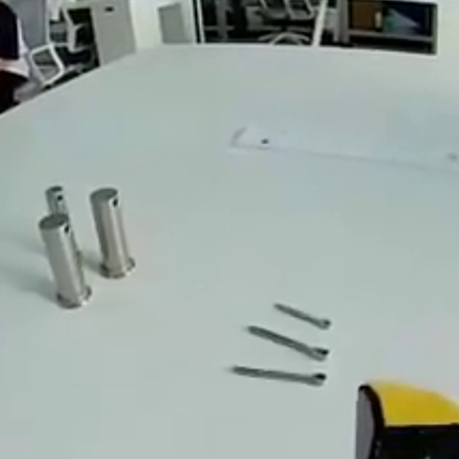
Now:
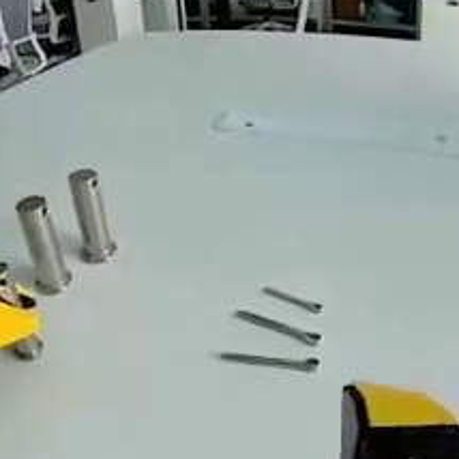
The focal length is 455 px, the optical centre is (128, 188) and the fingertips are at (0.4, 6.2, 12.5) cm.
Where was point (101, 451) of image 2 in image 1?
[115, 458]
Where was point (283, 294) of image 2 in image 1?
[293, 311]
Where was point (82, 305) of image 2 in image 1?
[100, 318]
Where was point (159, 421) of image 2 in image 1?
[172, 430]
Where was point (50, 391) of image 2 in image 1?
[63, 401]
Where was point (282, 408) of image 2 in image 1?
[290, 421]
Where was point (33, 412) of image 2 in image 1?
[44, 421]
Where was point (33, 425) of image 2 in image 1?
[48, 433]
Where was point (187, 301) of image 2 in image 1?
[201, 315]
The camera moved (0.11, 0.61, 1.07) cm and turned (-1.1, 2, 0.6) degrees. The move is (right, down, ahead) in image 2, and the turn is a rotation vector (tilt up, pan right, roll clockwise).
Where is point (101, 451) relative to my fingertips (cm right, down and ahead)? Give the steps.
Match in image 1: (115, 458)
Lens distortion: too large to triangulate
Depth by eye ≈ 18.8 cm
Right of the camera ≈ -1.3 cm
Down from the camera ≈ 12.4 cm
From the fingertips = (right, down, depth) - fingertips = (-1.3, 12.4, 18.8) - (0.4, 6.2, 12.5) = (-1.7, 6.2, 6.3) cm
Between the fingers? no
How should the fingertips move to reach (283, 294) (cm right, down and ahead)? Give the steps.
Match in image 1: (293, 311)
Lens distortion: too large to triangulate
Depth by eye ≈ 26.2 cm
Right of the camera ≈ 9.5 cm
Down from the camera ≈ 6.5 cm
From the fingertips = (right, down, depth) - fingertips = (9.5, 6.5, 26.2) - (0.4, 6.2, 12.5) = (9.1, 0.3, 13.7) cm
Between the fingers? no
